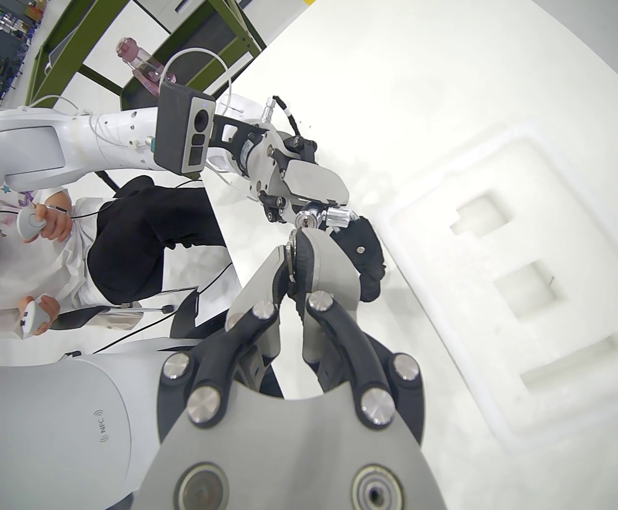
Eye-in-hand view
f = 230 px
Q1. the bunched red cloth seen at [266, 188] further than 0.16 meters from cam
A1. no bunched red cloth visible

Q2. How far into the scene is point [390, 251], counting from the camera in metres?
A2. 0.277 meters

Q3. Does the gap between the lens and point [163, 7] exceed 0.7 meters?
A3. yes

